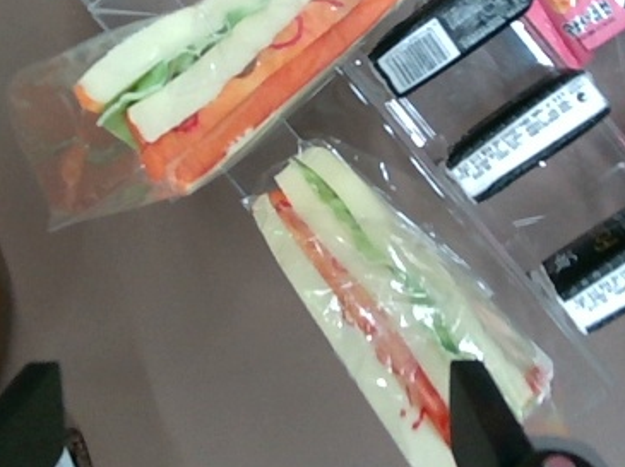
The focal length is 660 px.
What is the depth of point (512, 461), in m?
0.103
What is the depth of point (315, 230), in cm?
27.0
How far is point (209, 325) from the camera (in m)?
0.487
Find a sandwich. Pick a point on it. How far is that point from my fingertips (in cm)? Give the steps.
Where the fingertips would meet: pixel (262, 367), depth ≈ 15.5 cm
Sandwich: pixel (401, 310), depth ≈ 23.1 cm
Ahead = object depth − fingertip depth = 23.1 − 15.5 = 7.6 cm
Right of the fingertips ≈ 4.4 cm
Down from the fingertips ≈ 0.6 cm
Straight-line distance = √(ahead² + right² + down²) = √(7.6² + 4.4² + 0.6²) = 8.8 cm
